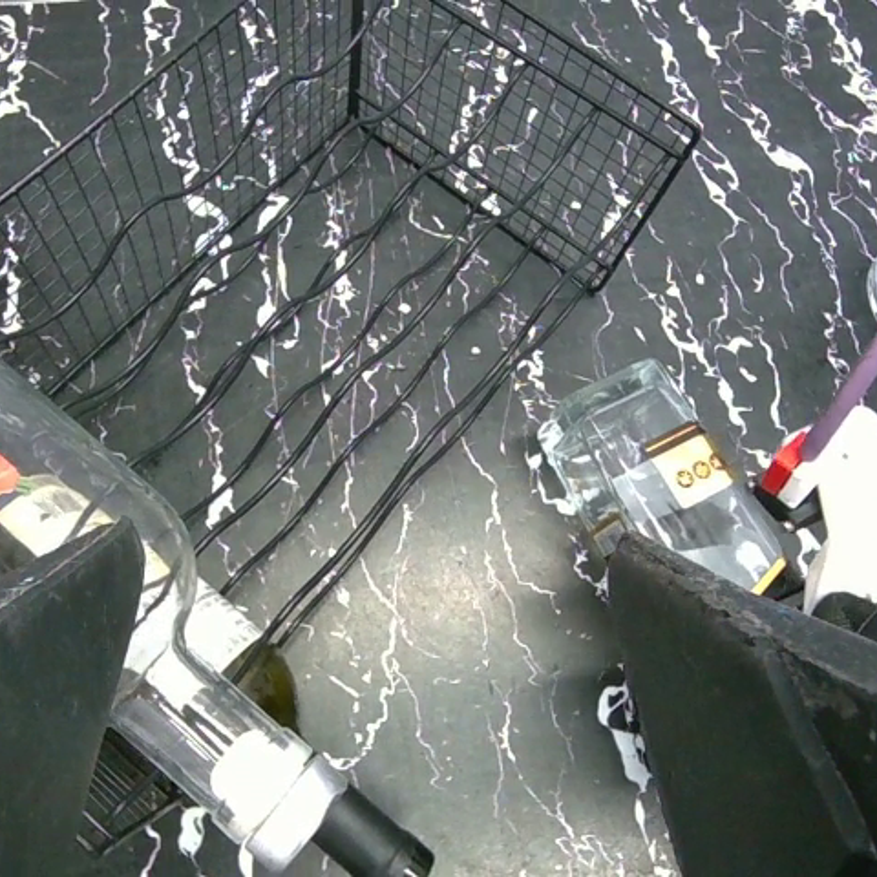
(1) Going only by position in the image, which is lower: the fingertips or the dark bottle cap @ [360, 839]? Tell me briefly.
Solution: In the image, the dark bottle cap @ [360, 839] appears lower than the fingertips.
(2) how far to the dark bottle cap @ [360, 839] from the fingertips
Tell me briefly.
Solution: Approximately 22.5 cm.
